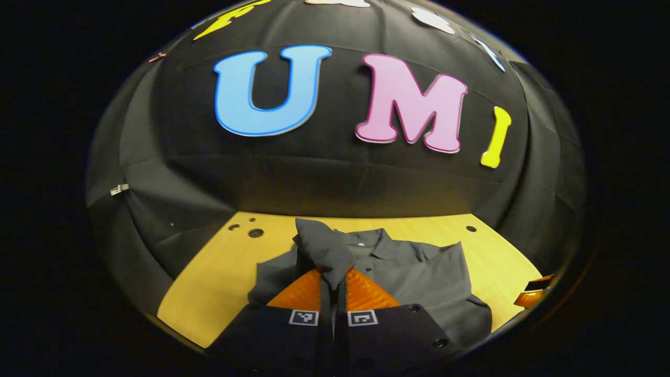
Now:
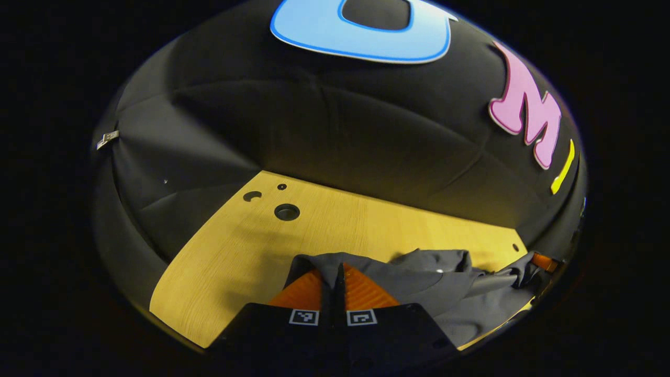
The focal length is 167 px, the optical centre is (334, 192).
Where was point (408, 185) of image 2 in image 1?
[329, 202]
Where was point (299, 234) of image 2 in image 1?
[263, 244]
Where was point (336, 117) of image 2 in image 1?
[267, 171]
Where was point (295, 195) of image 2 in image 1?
[261, 223]
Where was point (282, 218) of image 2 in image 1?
[253, 237]
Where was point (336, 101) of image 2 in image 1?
[264, 163]
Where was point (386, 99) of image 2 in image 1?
[288, 155]
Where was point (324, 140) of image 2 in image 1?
[266, 185]
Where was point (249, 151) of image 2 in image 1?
[227, 199]
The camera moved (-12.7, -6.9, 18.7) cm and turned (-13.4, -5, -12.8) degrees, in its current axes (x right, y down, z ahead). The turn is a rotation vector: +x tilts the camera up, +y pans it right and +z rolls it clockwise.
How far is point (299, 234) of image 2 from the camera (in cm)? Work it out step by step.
Same point in image 1: (263, 244)
Lens distortion: too large to triangulate
Depth ≈ 29.8 cm
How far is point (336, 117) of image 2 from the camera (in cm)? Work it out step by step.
Same point in image 1: (267, 171)
Lens distortion: too large to triangulate
Depth ≈ 25.4 cm
